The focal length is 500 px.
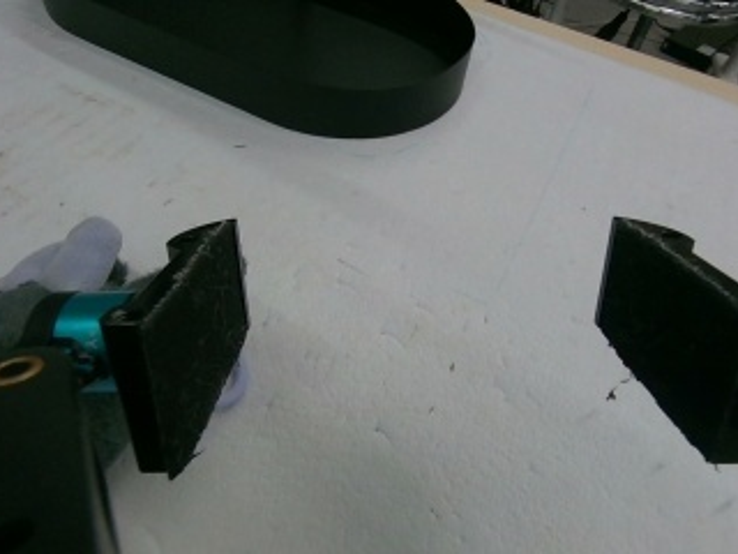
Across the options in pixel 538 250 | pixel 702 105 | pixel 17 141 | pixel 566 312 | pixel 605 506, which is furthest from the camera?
pixel 702 105

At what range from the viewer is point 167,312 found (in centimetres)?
7.8

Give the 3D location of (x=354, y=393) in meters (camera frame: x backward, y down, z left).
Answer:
(-0.176, 0.041, 0.005)

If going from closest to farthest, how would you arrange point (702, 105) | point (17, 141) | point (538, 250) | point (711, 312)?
point (711, 312), point (538, 250), point (17, 141), point (702, 105)

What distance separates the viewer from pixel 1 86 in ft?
0.889

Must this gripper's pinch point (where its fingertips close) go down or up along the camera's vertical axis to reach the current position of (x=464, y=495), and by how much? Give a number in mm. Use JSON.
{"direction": "down", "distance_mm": 61}

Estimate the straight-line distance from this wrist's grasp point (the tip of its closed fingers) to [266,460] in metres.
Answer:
0.082

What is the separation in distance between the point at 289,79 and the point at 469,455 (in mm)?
190

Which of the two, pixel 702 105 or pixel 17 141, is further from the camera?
pixel 702 105

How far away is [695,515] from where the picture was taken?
158 millimetres

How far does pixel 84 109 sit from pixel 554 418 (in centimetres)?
27.0

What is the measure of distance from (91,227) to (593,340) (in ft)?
0.590

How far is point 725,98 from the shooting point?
1.128 feet

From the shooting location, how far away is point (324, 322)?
0.193 m

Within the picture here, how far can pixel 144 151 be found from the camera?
247 mm

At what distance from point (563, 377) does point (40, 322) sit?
0.167m

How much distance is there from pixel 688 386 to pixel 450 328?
11.3cm

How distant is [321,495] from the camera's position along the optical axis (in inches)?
6.08

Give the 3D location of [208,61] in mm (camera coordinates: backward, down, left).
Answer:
(-262, -112, 83)

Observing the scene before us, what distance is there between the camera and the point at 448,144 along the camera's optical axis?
0.886 ft

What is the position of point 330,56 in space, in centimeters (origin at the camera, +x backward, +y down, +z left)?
(-31.7, -13.9, 2.4)

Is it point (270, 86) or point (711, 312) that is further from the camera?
point (270, 86)

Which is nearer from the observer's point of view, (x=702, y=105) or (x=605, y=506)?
(x=605, y=506)

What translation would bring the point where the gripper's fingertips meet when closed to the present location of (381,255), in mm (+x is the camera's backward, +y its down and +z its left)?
(-105, -18, 6)

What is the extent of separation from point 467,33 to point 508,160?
0.299 ft

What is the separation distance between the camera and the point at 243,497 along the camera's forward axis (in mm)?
153

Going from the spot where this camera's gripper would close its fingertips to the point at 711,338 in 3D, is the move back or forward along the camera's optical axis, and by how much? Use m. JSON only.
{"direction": "back", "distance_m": 0.033}
